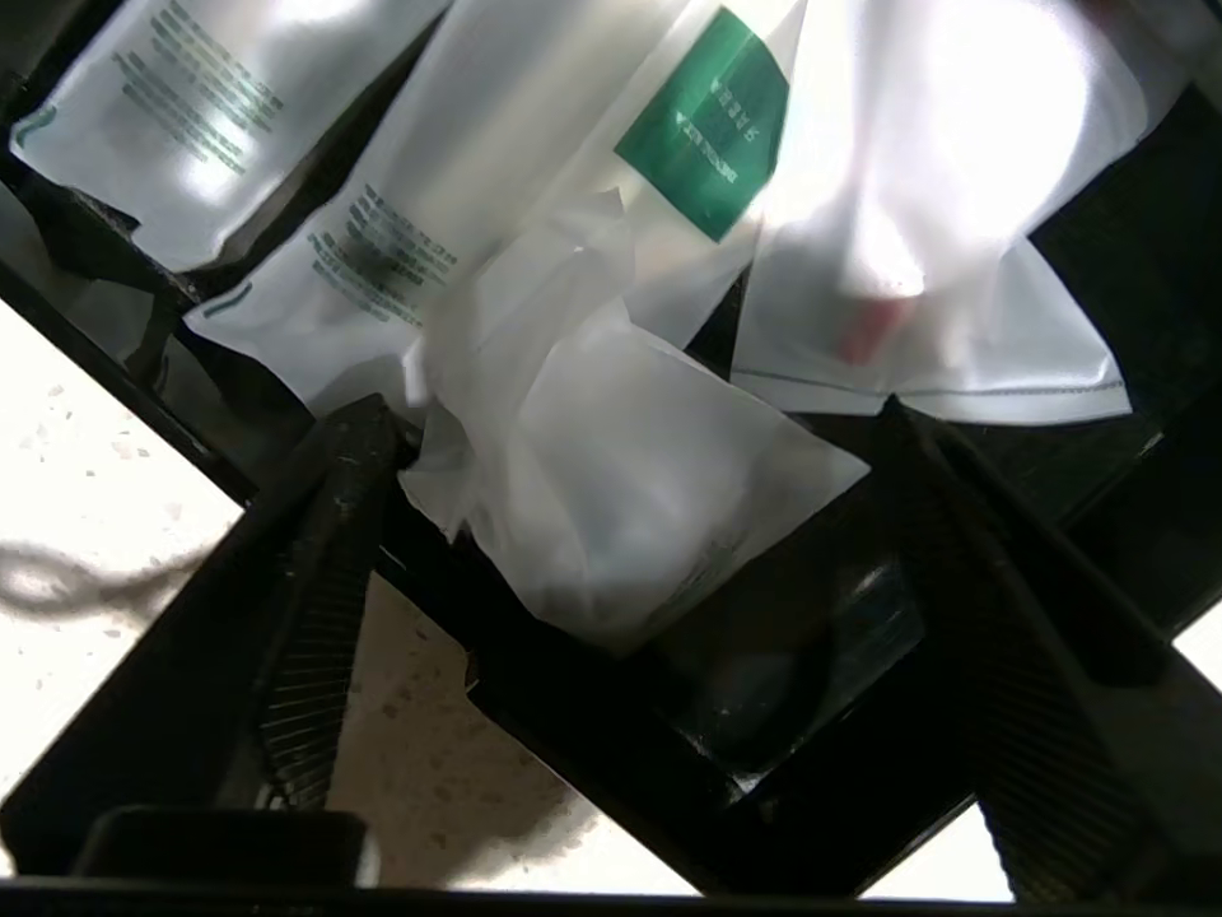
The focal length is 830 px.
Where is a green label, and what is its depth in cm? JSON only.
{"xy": [709, 121], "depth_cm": 14.0}
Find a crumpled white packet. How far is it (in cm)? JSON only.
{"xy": [633, 508], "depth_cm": 13.3}
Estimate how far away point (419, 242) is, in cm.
14.1
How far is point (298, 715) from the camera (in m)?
0.080
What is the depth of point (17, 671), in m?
0.185
